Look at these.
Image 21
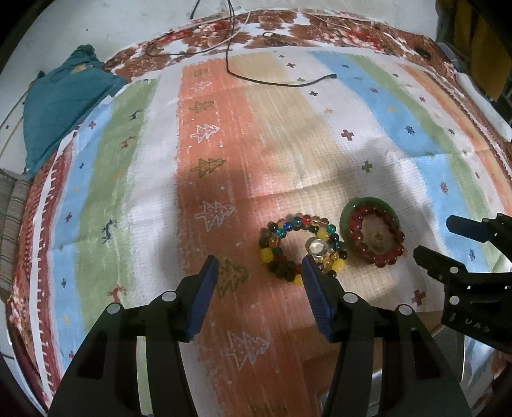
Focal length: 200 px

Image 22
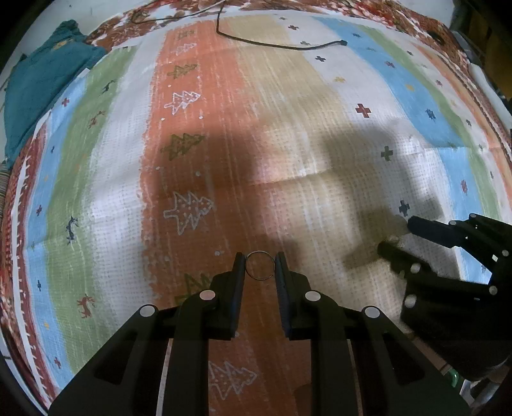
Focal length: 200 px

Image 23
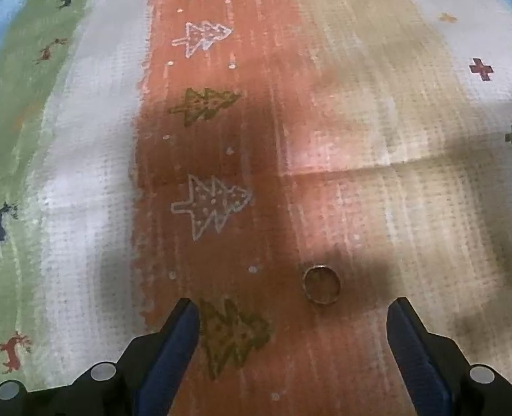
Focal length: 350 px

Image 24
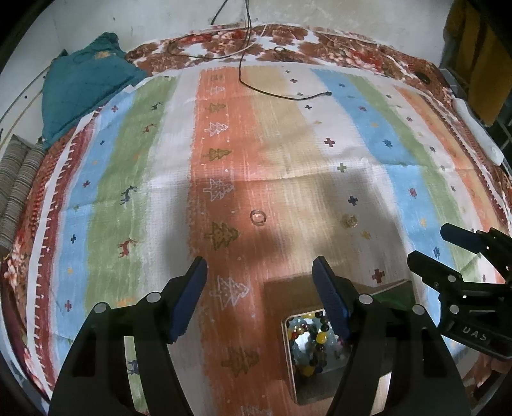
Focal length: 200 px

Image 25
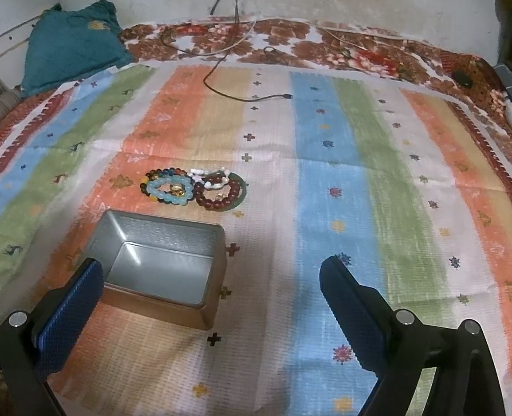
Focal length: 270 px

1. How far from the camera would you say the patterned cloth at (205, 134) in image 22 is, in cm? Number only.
16.5
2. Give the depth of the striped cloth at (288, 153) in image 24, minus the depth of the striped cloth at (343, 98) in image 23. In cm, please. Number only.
9.9
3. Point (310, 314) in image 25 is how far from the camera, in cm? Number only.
27.7
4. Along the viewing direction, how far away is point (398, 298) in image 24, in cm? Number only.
16.0
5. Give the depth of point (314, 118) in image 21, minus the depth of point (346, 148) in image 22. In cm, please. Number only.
9.5
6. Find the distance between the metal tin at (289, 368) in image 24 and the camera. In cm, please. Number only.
15.3
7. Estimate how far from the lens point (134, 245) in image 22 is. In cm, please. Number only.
13.6
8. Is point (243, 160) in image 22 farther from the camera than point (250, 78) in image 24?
no
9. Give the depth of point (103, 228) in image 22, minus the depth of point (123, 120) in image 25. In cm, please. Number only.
-36.6
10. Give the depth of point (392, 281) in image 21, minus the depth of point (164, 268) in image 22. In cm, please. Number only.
3.0
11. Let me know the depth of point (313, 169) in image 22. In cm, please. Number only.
15.7
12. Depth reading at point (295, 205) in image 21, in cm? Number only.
20.3
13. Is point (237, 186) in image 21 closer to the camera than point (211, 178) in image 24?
yes
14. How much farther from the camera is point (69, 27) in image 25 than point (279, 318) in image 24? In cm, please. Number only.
50.8
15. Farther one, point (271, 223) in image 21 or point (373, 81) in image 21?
point (373, 81) in image 21
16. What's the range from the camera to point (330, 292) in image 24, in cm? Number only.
8.6
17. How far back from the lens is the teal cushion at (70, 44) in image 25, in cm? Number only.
65.7
